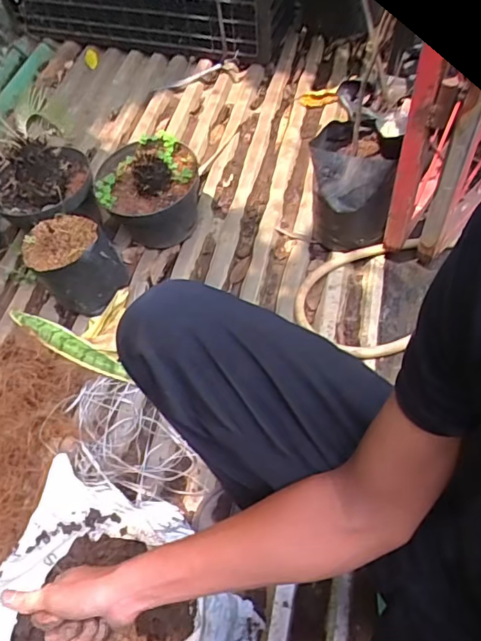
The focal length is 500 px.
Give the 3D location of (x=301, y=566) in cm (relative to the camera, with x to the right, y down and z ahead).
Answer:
(5.7, 23.1, 46.6)

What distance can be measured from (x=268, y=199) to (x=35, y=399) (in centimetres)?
66.1

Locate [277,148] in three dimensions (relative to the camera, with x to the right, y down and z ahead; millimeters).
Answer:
(92, -427, 1232)

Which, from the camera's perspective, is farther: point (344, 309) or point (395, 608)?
point (344, 309)

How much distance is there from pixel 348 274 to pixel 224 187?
0.375 metres

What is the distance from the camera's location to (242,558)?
0.481 metres

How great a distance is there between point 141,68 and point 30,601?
1.465 metres

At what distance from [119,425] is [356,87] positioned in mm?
802

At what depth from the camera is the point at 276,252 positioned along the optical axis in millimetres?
1062

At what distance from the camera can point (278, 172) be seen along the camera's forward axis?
1.173m

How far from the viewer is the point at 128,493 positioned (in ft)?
2.666

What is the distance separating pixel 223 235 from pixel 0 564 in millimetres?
736

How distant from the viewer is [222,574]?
487 millimetres

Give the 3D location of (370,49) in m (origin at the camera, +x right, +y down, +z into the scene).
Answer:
(0.345, -0.720, 1.320)

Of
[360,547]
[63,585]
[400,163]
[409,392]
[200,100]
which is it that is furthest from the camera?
[200,100]

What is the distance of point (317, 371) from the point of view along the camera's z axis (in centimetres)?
48.2

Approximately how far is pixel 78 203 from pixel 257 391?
0.789 m

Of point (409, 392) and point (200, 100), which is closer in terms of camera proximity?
point (409, 392)

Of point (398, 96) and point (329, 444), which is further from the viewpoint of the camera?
point (398, 96)

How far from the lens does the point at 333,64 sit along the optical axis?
4.516 feet

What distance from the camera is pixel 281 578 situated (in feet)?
1.560

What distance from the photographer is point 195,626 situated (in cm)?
64.9

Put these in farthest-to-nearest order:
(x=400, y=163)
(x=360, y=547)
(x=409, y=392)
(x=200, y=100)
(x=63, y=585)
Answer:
(x=200, y=100), (x=400, y=163), (x=63, y=585), (x=360, y=547), (x=409, y=392)
